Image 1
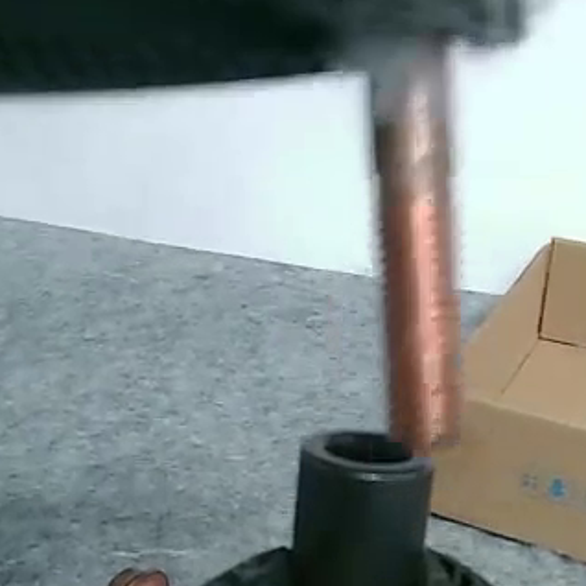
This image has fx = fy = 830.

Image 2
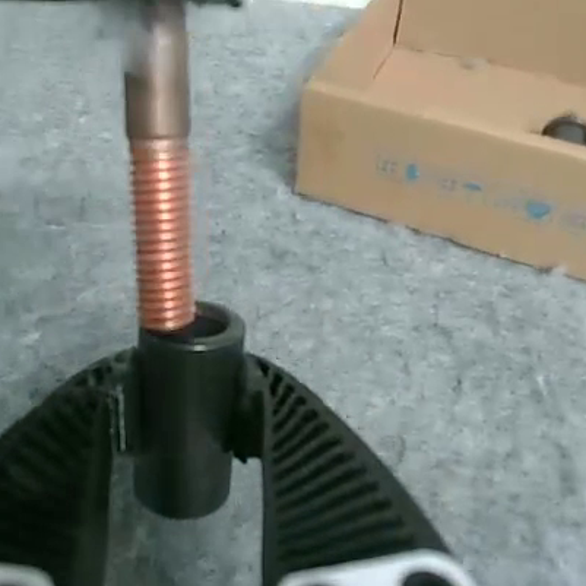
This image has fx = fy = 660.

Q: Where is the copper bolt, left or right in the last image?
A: Left.
